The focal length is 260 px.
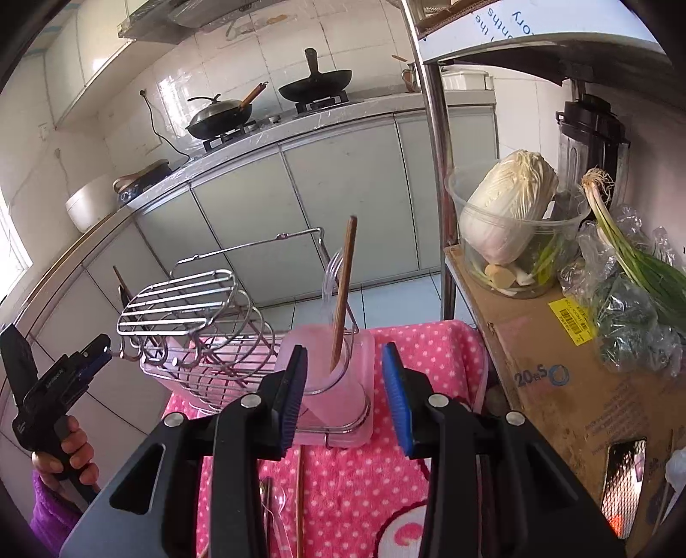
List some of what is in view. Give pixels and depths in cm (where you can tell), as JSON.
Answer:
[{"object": "cardboard box", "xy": [558, 386], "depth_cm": 22.4}, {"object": "clear plastic fork", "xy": [330, 274]}, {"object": "pink dotted cloth", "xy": [420, 356], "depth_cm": 34.9}, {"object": "wooden chopstick", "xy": [345, 291]}]

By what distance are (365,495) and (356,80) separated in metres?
1.53

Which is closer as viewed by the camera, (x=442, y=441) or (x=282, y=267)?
(x=442, y=441)

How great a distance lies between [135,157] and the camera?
3.843 feet

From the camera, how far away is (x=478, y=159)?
80.8cm

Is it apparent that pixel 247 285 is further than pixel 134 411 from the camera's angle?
Yes

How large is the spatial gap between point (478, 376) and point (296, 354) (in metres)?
0.32

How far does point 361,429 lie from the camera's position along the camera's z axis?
0.879 ft

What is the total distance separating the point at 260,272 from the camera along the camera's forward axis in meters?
1.13

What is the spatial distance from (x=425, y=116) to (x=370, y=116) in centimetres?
18.7

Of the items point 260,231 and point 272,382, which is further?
point 260,231

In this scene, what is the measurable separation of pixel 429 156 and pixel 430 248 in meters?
0.40

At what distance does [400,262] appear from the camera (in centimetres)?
112.6

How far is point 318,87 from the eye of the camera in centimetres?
81.2

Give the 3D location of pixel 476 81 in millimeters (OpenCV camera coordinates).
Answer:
(460, -704, 630)

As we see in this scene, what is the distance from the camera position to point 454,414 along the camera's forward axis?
0.07 metres

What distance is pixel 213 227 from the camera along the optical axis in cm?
97.4

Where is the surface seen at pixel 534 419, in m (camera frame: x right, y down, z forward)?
(0.215, 0.154, 0.211)
